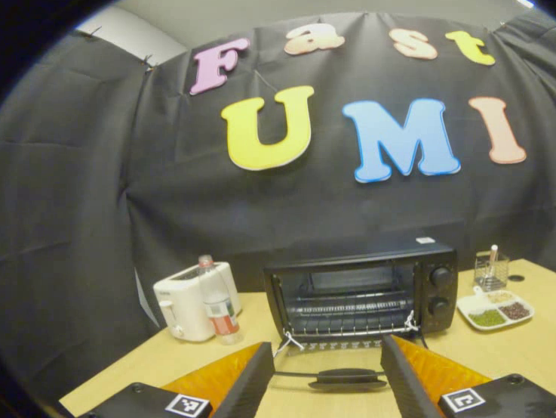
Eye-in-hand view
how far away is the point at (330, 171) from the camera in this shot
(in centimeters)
75.9 cm
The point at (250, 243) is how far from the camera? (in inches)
32.6 in
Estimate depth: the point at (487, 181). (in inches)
22.9 in
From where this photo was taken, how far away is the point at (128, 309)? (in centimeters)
76.6 cm
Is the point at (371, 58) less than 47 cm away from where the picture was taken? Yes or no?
no
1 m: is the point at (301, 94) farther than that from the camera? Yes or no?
no
